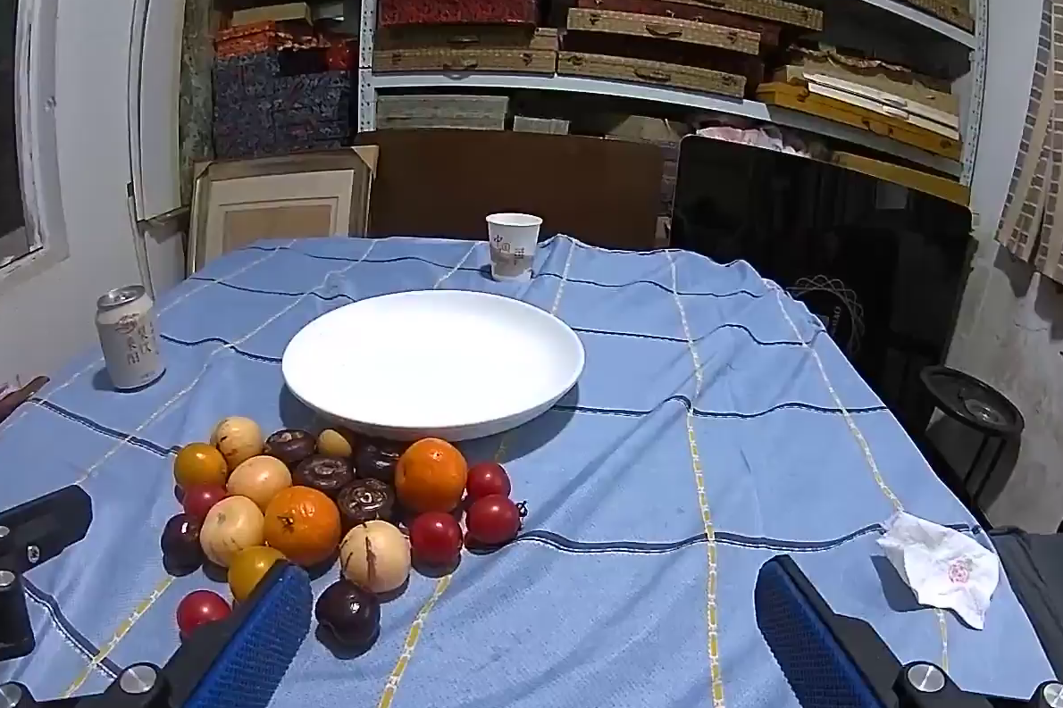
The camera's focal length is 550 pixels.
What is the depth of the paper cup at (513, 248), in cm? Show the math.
Actual span ~ 8.7 cm
Endpoints: (513, 212), (513, 278)
Span in pixels = 278 - 212 = 66 px
Depth = focal length * actual span / span in pixels = 550 * 8.7 / 66 = 72.5 cm
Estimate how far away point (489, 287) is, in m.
0.703
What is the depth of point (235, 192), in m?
1.457
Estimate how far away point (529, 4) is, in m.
1.155
